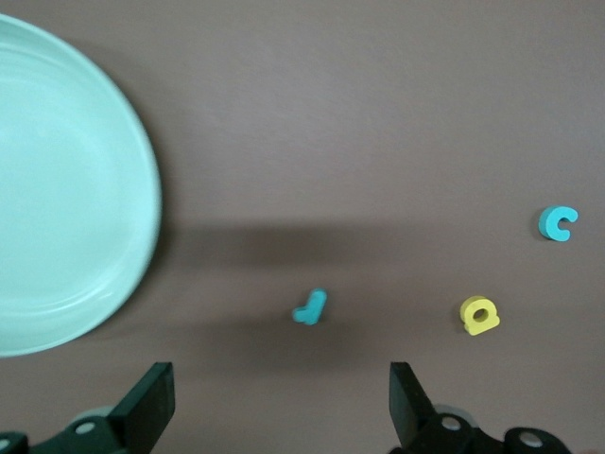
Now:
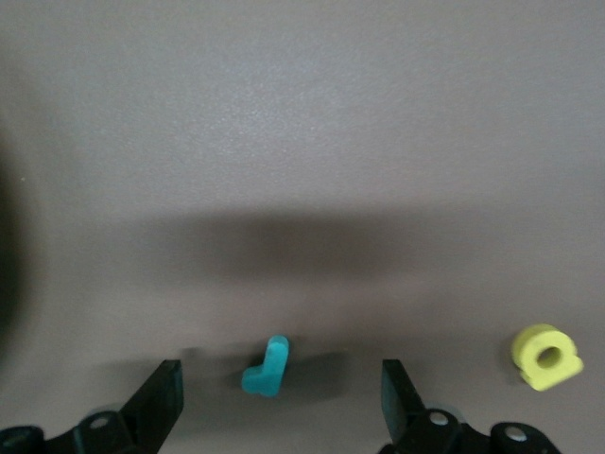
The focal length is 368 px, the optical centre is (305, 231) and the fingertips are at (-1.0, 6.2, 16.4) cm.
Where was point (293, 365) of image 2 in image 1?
[328, 306]
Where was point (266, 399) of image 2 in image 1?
[308, 325]
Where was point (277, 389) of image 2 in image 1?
[316, 319]
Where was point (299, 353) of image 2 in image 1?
[332, 299]
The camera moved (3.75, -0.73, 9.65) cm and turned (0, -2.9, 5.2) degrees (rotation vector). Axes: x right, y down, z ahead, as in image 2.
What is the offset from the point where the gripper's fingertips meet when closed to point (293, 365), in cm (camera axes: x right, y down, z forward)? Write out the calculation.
In image 1: (328, 306)
Lens distortion: small
Corrected for the turn = (328, 306) rotated by (0, 2.9, -5.2) degrees = (354, 303)
Disparity in y = 303 - 365 = -62 px
Pixels from centre = 303 - 231 = 72 px
Depth = (focal length · move down - pixels from centre · move ahead) / disparity = (368 · (-0.73) - 72 · 9.65) / (-62) = (-268.64 - 694.8) / (-62) = -963.44 / (-62) = 15.5 cm
Right of the camera = (x - centre x) · depth / focal length = (293 - 305) · 15.5 / 368 = -0.5 cm
Down from the camera = (y - centre y) · depth / focal length = (365 - 231) · 15.5 / 368 = 5.6 cm
From the fingertips = (right, down, depth) - fingertips = (-0.5, 5.6, 15.5) - (-1.0, 6.2, 16.4) = (0.5, -0.6, -0.9) cm
Between the fingers? yes
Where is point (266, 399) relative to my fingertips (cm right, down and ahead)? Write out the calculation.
In image 1: (308, 325)
Lens distortion: small
Corrected for the turn = (308, 325) rotated by (0, 2.9, -5.2) degrees = (335, 324)
Disparity in y = 324 - 399 = -75 px
Pixels from centre = 324 - 231 = 93 px
Depth = (focal length · move down - pixels from centre · move ahead) / disparity = (368 · (-0.73) - 93 · 9.65) / (-75) = (-268.64 - 897.45) / (-75) = -1166.09 / (-75) = 15.5 cm
Right of the camera = (x - centre x) · depth / focal length = (266 - 305) · 15.5 / 368 = -1.6 cm
Down from the camera = (y - centre y) · depth / focal length = (399 - 231) · 15.5 / 368 = 7.1 cm
From the fingertips = (right, down, depth) - fingertips = (-1.6, 7.1, 15.5) - (-1.0, 6.2, 16.4) = (-0.6, 0.9, -0.9) cm
Between the fingers? yes
